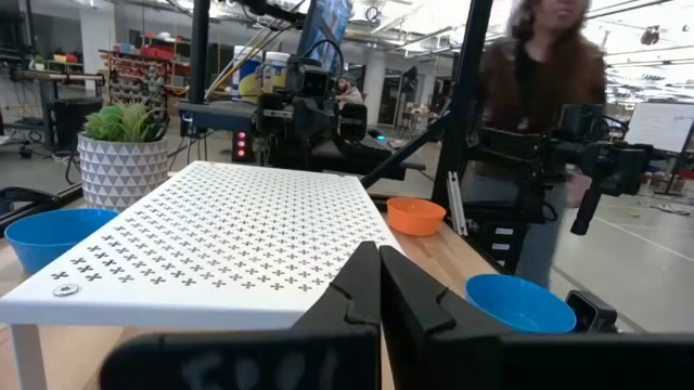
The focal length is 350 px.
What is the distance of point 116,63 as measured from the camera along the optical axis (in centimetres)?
346.2

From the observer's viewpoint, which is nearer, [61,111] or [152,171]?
[152,171]

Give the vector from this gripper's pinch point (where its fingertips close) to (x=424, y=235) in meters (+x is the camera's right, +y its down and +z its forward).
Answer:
(0.139, 0.055, 0.593)

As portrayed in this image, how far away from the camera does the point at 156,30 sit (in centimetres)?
383.9

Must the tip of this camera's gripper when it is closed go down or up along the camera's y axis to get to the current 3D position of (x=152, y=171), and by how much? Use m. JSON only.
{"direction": "up", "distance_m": 0.071}

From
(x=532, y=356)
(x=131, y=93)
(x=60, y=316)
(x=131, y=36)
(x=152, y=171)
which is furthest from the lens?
(x=131, y=36)

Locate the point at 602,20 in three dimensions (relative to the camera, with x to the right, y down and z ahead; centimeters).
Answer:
(277.2, -196.3, 381.3)

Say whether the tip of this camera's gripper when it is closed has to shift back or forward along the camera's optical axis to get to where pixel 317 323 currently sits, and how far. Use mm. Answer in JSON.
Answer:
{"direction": "back", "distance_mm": 49}

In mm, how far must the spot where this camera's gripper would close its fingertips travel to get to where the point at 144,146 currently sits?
676

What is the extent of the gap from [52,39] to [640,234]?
625.2 centimetres

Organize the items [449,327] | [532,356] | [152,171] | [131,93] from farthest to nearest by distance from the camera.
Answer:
[131,93] → [152,171] → [449,327] → [532,356]

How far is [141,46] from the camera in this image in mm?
3793

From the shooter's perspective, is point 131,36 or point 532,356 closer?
point 532,356

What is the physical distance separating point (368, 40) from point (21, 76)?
139.34 inches

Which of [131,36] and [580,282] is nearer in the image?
[580,282]

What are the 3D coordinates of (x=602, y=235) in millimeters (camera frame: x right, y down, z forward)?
(2325, 342, 3203)

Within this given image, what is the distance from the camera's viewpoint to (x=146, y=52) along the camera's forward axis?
3567 millimetres

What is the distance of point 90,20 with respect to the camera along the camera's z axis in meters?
3.706

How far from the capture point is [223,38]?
366.3cm

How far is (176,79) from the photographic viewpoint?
140.89 inches

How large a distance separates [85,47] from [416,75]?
3.710 meters

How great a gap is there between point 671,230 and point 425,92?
9.791 ft

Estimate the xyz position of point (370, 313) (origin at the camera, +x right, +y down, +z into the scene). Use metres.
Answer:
(0.004, 0.021, 0.065)

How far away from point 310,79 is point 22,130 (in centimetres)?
424.9

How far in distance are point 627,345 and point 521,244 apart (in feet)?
3.169

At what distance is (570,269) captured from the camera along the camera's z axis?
249.0 centimetres

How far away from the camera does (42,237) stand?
1.644 ft
